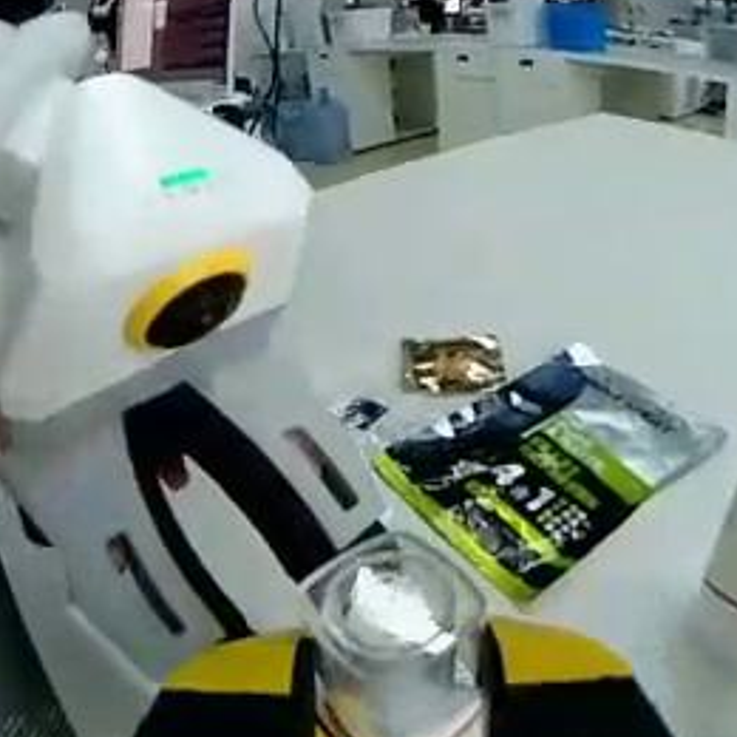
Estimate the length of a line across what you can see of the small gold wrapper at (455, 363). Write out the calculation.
Actual span ≈ 6.2 cm
Edges: (403, 366), (502, 361)
Span in the image = √((502 - 403)² + (366 - 361)²) = 99 px
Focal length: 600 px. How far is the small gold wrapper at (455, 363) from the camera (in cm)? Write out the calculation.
Depth = focal length × actual span / span in the image = 600 × 6.2 / 99 = 37.6 cm
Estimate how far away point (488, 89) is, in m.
2.643
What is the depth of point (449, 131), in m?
2.935
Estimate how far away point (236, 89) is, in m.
0.592
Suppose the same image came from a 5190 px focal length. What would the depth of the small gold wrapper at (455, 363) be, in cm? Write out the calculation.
Depth = focal length × actual span / span in the image = 5190 × 6.2 / 99 = 325.0 cm
